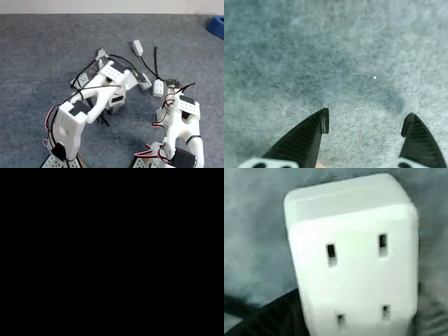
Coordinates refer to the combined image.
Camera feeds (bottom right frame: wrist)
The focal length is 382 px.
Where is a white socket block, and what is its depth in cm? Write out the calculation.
Pixel: (349, 260)
Endpoints: (297, 281), (418, 257)
Size in pixels = √((418 − 297)² + (281 − 257)²) = 123 px
Physical size ≈ 3.0 cm
Distance from the camera = focal length × physical size / size in pixels = 382 × 3.0 / 123 = 9.3 cm
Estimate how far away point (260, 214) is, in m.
0.103
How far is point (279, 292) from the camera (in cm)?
12.0
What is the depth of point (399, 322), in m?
0.105
